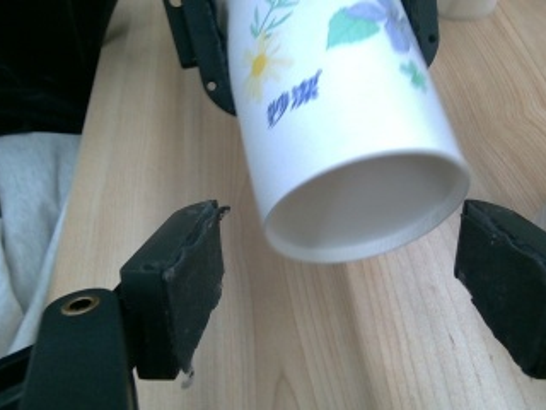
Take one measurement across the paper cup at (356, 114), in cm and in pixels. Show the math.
Real size ≈ 5.2 cm
Edge pixels: (244, 140), (437, 96)
Size in pixels = √((437 - 244)² + (140 - 96)²) = 198 px
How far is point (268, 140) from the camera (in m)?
0.09
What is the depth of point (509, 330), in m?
0.08
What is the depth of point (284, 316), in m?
0.19
